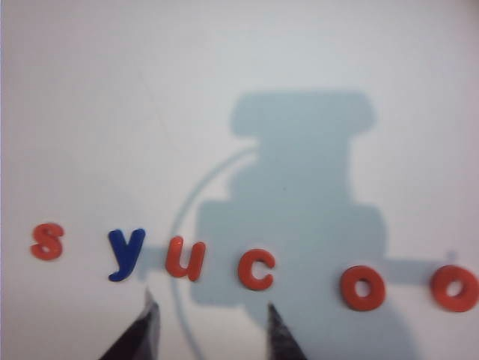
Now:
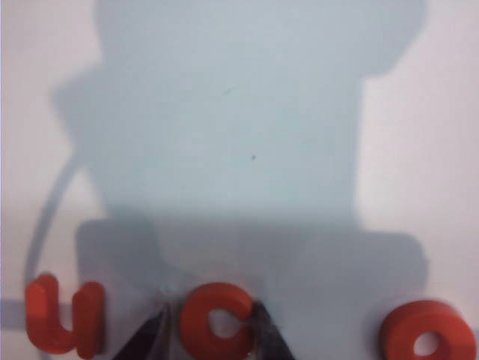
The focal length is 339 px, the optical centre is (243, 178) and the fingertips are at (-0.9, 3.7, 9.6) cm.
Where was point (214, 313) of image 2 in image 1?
[255, 264]
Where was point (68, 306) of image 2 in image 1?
[186, 254]
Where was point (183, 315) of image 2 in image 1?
[241, 262]
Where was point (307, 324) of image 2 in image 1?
[301, 275]
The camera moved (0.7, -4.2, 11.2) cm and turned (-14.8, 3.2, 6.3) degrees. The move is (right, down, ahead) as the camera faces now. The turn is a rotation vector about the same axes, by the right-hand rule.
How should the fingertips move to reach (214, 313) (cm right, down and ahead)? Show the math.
Match in image 1: (255, 264)
Lens distortion: small
Without the rotation = (255, 264) rotated by (14.8, -3.2, -6.3) degrees = (240, 174)
Parallax in y = 174 - 313 = -139 px
Pixels from centre = 174 - 178 = -4 px
Depth = (focal length × move down - pixels from centre × move ahead) / parallax = (339 × (-4.2) - (-4) × 11.2) / (-139) = (-1423.8 - (-44.8)) / (-139) = -1379 / (-139) = 9.9 cm
Right of the camera = (x - centre x) × depth / focal length = (214 - 243) × 9.9 / 339 = -0.8 cm
Down from the camera = (y - centre y) × depth / focal length = (313 - 178) × 9.9 / 339 = 3.9 cm
From the fingertips = (right, down, depth) - fingertips = (-0.8, 3.9, 9.9) - (-0.9, 3.7, 9.6) = (0.1, 0.2, 0.3) cm
Between the fingers? yes
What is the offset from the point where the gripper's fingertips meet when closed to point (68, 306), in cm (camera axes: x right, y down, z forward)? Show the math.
Match in image 1: (186, 254)
Lens distortion: small
Without the rotation = (186, 254) rotated by (14.8, -3.2, -6.3) degrees = (172, 172)
Parallax in y = 172 - 306 = -134 px
Pixels from centre = 172 - 178 = -6 px
Depth = (focal length × move down - pixels from centre × move ahead) / parallax = (339 × (-4.2) - (-6) × 11.2) / (-134) = (-1423.8 - (-67.2)) / (-134) = -1356.6 / (-134) = 10.1 cm
Right of the camera = (x - centre x) × depth / focal length = (68 - 243) × 10.1 / 339 = -5.2 cm
Down from the camera = (y - centre y) × depth / focal length = (306 - 178) × 10.1 / 339 = 3.8 cm
From the fingertips = (right, down, depth) - fingertips = (-5.2, 3.8, 10.1) - (-0.9, 3.7, 9.6) = (-4.3, 0.1, 0.5) cm
Between the fingers? maybe
